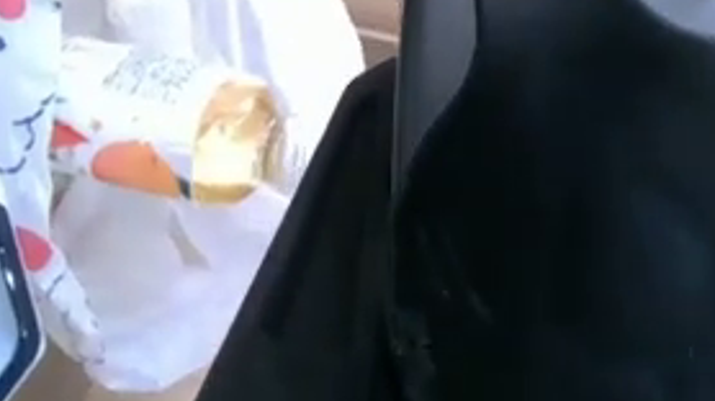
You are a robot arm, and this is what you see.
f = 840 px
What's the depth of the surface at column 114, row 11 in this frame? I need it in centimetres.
Somewhere near 44.1 centimetres.
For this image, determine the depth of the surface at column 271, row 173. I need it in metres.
I'd say 0.417 metres.
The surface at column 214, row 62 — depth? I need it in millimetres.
Approximately 450 millimetres.
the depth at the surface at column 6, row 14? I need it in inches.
The surface at column 6, row 14 sits about 13.3 inches away.
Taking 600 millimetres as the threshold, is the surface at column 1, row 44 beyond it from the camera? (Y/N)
N.
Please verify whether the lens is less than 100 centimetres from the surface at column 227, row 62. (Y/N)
Y.
